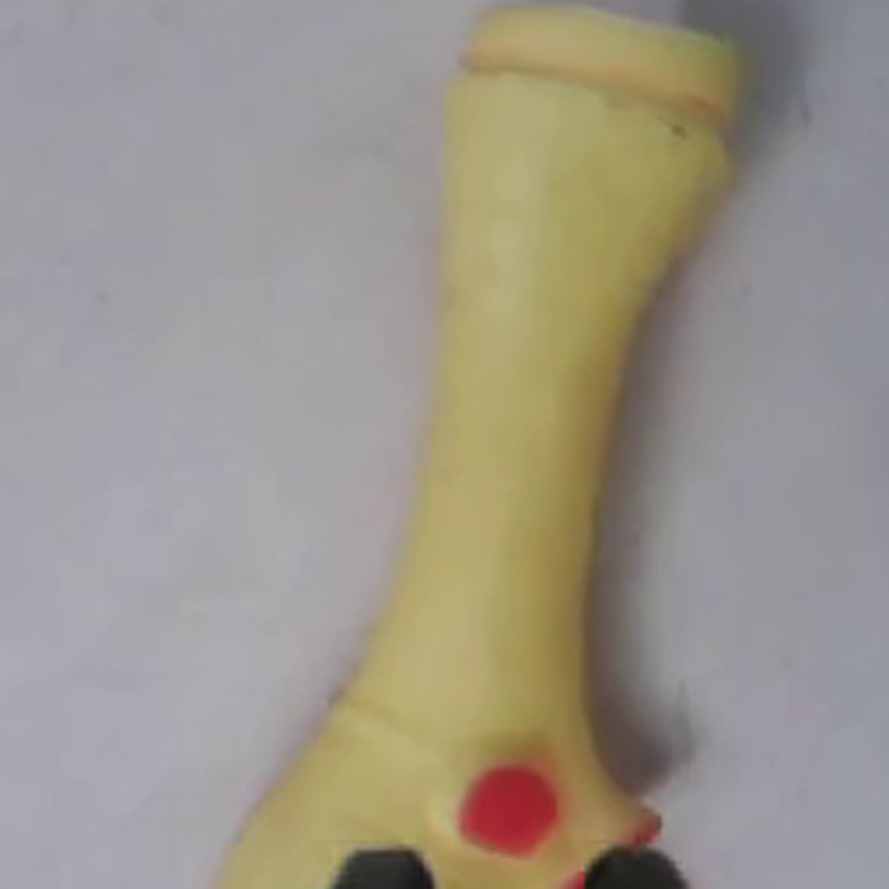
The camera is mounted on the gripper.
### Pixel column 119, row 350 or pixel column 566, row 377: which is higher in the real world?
Pixel column 566, row 377.

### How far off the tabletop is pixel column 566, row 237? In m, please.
0.031 meters.

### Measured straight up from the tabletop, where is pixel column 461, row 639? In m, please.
0.027 meters.

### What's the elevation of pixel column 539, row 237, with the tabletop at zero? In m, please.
0.031 meters.

